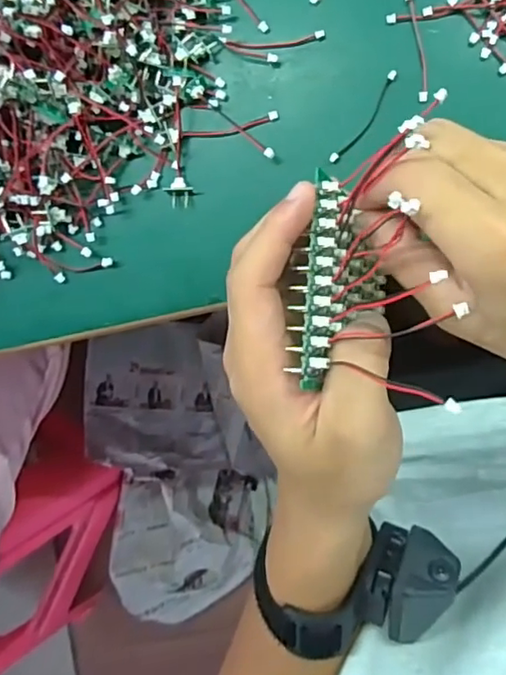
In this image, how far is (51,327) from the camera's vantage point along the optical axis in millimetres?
348

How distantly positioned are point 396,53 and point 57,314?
235 mm

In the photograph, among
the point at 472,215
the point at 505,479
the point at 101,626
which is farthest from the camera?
the point at 101,626

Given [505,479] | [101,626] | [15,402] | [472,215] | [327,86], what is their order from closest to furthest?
1. [472,215]
2. [327,86]
3. [505,479]
4. [15,402]
5. [101,626]

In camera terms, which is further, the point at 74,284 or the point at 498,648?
the point at 74,284

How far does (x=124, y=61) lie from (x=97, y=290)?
12.4cm

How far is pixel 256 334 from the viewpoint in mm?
211

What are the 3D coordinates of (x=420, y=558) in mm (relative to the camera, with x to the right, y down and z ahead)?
(81, 103, 286)

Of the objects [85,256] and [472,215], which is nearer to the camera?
[472,215]

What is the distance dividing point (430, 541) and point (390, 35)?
0.841 ft

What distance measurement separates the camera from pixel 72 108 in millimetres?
292

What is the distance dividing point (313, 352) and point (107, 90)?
0.607 ft

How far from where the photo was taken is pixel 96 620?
1191mm

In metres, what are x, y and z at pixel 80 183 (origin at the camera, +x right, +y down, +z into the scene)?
(-0.091, -0.085, 0.317)

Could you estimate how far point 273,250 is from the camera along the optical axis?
0.681 ft

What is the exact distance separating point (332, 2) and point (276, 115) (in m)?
0.07

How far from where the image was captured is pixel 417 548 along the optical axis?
0.948ft

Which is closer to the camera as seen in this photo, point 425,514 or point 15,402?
point 425,514

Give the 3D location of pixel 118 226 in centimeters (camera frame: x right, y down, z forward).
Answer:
(-7.4, -6.4, 33.0)

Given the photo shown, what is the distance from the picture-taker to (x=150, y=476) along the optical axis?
0.96 m

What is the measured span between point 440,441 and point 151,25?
35.3cm

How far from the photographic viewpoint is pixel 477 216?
0.542 ft

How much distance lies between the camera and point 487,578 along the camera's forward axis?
343mm
